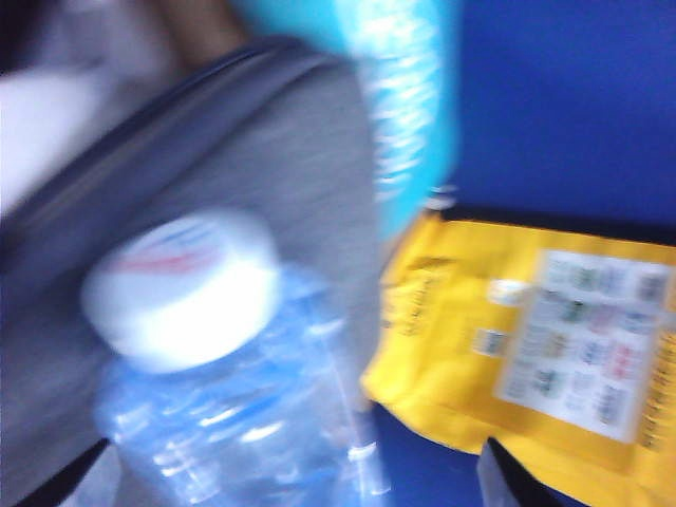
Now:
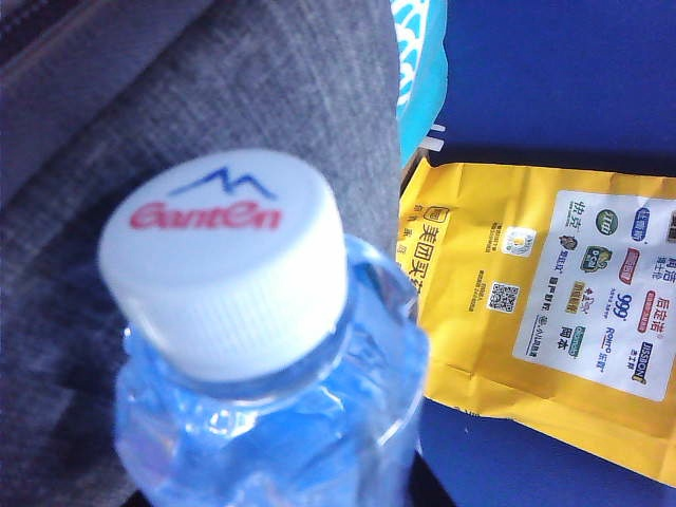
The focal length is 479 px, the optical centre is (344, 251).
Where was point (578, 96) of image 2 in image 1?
[557, 171]
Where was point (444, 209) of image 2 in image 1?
[448, 261]
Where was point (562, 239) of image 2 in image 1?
[545, 293]
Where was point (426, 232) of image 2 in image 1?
[427, 281]
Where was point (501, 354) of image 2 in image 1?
[485, 392]
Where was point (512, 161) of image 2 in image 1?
[506, 222]
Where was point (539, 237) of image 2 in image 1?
[524, 290]
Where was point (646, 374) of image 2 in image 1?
[611, 416]
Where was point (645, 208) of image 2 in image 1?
[618, 270]
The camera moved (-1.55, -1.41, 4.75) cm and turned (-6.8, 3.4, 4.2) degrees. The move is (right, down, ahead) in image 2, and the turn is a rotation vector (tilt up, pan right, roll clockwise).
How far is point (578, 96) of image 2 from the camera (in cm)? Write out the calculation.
Same point in image 1: (557, 171)
Lens distortion: small
With the camera's turn undone = (557, 171) rotated by (6.8, -3.4, -4.2) degrees = (521, 99)
Parallax in x = 521 - 578 = -57 px
Pixels from centre = 521 - 344 = 177 px
Depth = (focal length · move right - pixels from centre · move ahead) / parallax = (479 · (-1.55) - 177 · 4.75) / (-57) = (-742.45 - 840.75) / (-57) = -1583.2 / (-57) = 27.8 cm
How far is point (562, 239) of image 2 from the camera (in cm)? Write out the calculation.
Same point in image 1: (545, 293)
Lens distortion: small
With the camera's turn undone = (545, 293) rotated by (6.8, -3.4, -4.2) degrees = (512, 222)
Parallax in x = 512 - 562 = -50 px
Pixels from centre = 512 - 344 = 168 px
Depth = (focal length · move right - pixels from centre · move ahead) / parallax = (479 · (-1.55) - 168 · 4.75) / (-50) = (-742.45 - 798) / (-50) = -1540.45 / (-50) = 30.8 cm
